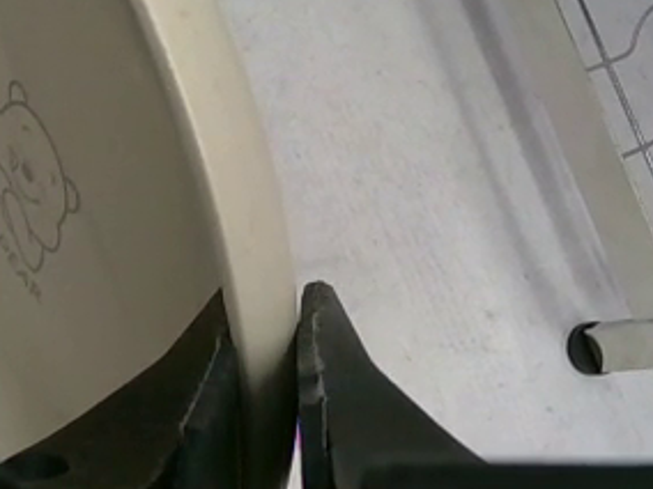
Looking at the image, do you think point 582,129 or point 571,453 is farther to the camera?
point 571,453

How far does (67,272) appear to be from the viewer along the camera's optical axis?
0.612 feet

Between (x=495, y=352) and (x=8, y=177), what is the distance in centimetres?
24.8

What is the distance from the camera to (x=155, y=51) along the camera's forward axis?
0.346ft

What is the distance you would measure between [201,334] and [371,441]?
39 mm

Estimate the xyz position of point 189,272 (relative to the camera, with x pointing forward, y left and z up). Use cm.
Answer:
(15.3, 2.3, -0.5)

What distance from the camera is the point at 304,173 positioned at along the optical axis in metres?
0.37

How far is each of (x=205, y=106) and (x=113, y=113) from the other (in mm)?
52

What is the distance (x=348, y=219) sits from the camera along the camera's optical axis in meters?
0.37

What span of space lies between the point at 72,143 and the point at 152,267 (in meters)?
0.03

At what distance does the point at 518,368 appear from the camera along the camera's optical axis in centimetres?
38.9

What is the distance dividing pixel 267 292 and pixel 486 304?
0.933ft

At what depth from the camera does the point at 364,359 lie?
0.11 metres

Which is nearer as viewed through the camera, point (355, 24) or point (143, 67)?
point (143, 67)

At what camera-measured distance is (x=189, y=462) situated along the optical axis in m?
0.08

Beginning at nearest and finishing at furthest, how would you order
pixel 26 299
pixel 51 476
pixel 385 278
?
pixel 51 476 → pixel 26 299 → pixel 385 278

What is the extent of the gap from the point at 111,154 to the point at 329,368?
7.3cm

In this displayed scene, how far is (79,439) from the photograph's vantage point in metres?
0.08

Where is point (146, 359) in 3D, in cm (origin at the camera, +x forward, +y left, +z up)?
(17.3, 3.5, -2.2)

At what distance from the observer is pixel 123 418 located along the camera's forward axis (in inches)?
3.52

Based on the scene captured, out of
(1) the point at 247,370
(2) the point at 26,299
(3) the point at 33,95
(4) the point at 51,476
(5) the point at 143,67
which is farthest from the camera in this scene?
(2) the point at 26,299

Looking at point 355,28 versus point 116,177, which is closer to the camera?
point 116,177

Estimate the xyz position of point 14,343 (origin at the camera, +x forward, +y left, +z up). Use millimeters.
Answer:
(213, 74, -23)
